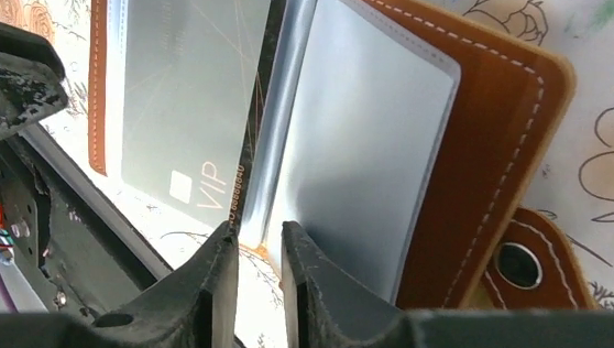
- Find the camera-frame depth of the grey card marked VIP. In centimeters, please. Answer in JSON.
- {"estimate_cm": 15.3}
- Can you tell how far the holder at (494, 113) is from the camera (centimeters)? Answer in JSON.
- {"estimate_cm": 10.0}
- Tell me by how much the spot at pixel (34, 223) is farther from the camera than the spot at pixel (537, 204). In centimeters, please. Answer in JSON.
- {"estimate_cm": 18.0}
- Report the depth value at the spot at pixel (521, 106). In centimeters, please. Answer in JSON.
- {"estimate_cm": 9.5}
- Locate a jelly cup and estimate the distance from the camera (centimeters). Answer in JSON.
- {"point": null, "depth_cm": null}
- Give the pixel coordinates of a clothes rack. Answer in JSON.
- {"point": null}
